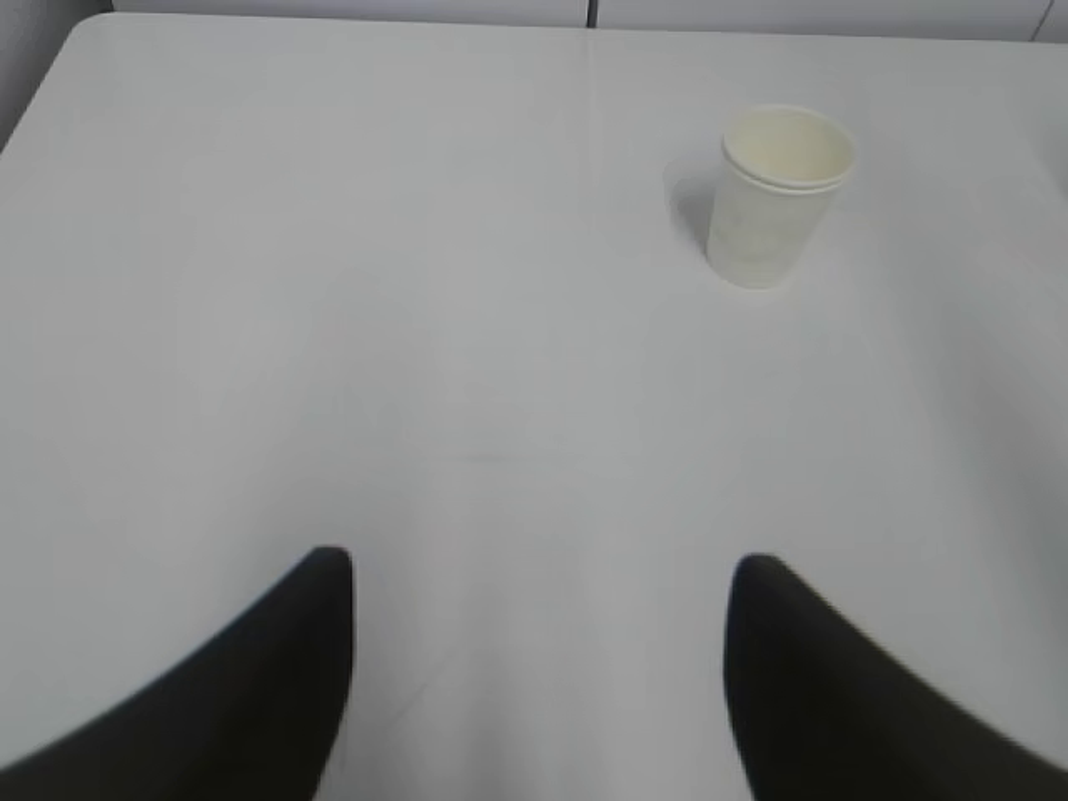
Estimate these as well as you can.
the cup grip opening: 0.06 metres
